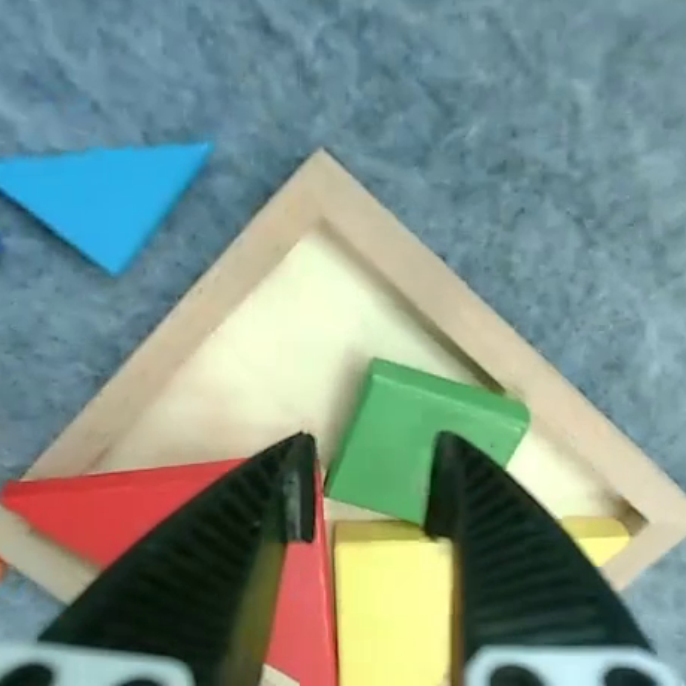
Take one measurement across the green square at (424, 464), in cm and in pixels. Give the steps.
True span ≈ 3.4 cm
Opposite edges: (408, 520), (449, 379)
Apparent span = √((449 - 408)² + (520 - 379)²) = 147 px
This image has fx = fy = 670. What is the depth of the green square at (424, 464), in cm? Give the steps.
Depth = focal length × true span / apparent span = 670 × 3.4 / 147 = 15.5 cm
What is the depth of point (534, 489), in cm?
16.0
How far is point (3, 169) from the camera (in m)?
0.13
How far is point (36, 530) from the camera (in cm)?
15.8
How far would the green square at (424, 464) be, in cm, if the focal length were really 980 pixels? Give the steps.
Depth = focal length × true span / apparent span = 980 × 3.4 / 147 = 22.7 cm
